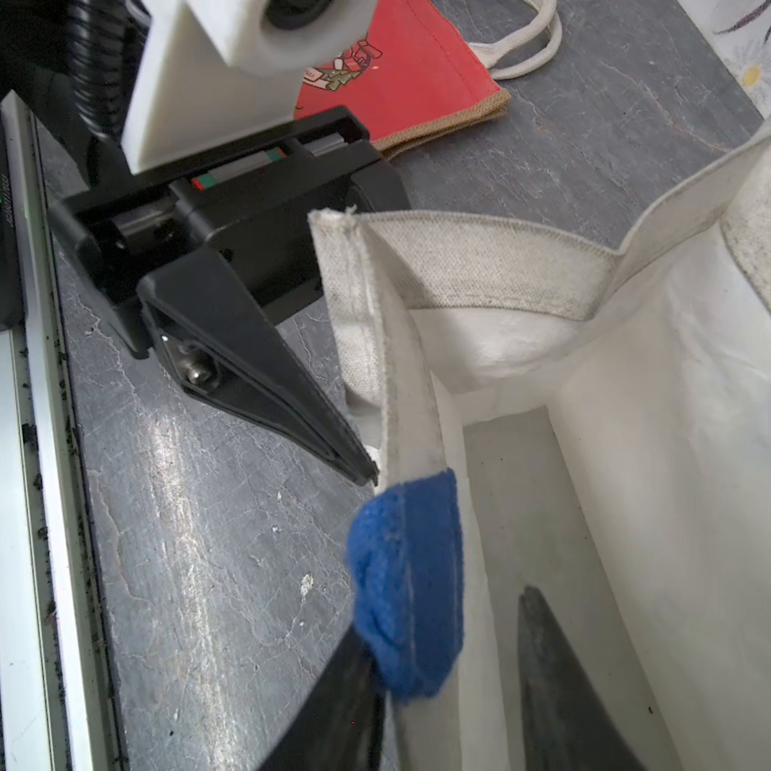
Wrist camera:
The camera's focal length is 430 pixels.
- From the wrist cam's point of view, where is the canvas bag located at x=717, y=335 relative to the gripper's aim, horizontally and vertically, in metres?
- Right by 0.11 meters, up by 0.02 meters
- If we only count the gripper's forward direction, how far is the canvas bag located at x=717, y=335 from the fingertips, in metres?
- 0.10 meters
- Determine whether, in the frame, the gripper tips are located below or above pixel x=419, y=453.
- Below
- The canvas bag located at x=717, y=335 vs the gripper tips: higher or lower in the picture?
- Higher
